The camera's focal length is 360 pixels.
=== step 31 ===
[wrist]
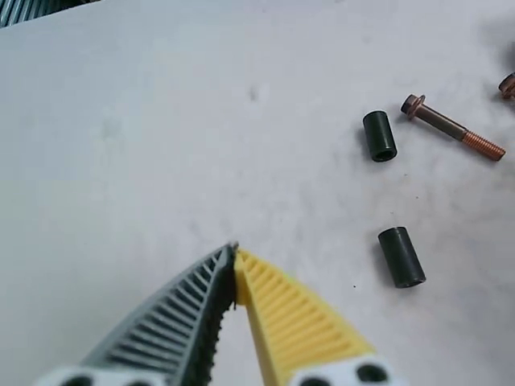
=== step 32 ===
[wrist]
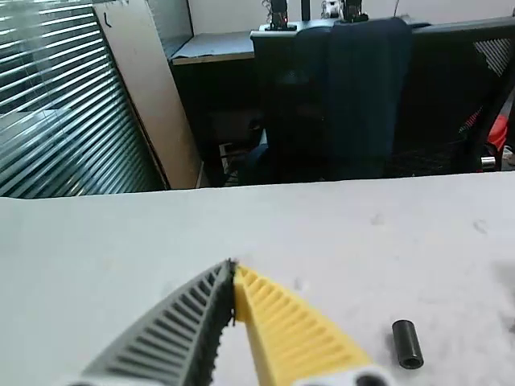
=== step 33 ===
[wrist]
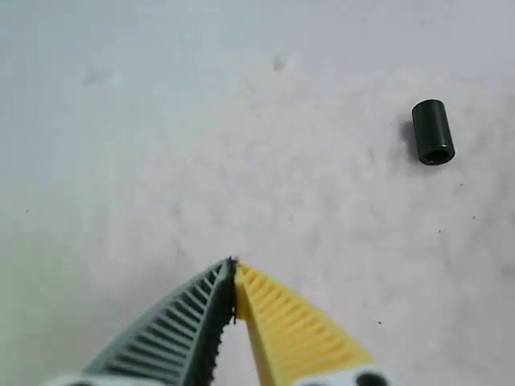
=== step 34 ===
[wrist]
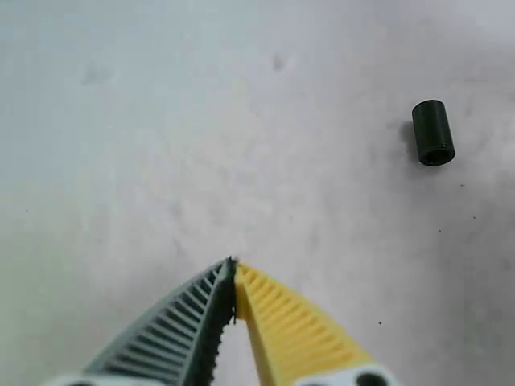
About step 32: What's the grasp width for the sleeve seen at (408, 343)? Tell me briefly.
Probably around 19 millimeters.
